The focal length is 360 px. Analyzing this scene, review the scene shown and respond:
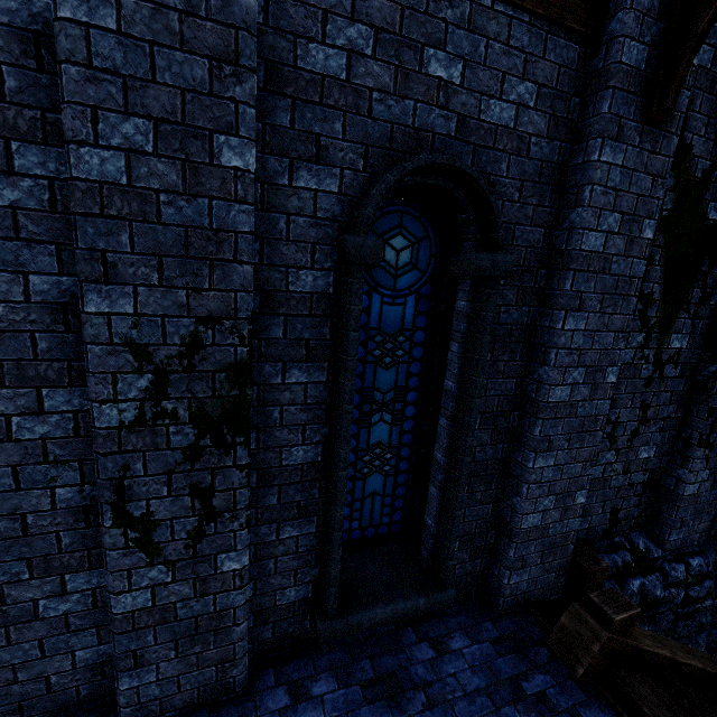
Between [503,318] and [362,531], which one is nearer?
[503,318]

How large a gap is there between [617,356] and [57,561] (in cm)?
539

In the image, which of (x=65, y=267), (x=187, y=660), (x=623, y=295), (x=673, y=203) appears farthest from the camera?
(x=673, y=203)

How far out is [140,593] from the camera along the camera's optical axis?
2684 mm

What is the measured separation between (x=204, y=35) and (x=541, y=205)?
116 inches

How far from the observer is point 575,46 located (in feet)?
10.2

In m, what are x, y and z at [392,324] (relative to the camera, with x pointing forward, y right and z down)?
(3.65, 0.35, -0.35)

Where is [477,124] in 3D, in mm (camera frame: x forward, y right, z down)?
(2977, 991, -1939)

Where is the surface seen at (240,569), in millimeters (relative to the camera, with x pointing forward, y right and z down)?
(2920, -963, 1720)

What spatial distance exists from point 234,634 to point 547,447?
3443 mm

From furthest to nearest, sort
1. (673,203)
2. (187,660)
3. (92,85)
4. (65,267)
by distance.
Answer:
(673,203) > (187,660) > (65,267) > (92,85)

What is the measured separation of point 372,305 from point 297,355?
39.5 inches

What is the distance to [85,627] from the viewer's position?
9.53ft

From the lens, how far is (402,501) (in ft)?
14.0

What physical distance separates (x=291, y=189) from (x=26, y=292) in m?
1.84

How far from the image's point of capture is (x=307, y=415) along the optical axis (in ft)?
10.2

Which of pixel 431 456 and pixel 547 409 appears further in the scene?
pixel 431 456

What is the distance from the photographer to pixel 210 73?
81.4 inches

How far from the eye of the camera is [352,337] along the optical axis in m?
2.77

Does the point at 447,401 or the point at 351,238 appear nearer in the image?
the point at 351,238

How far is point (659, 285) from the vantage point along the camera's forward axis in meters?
4.19

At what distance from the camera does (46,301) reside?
2.30 meters

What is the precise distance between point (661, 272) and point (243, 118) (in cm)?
467
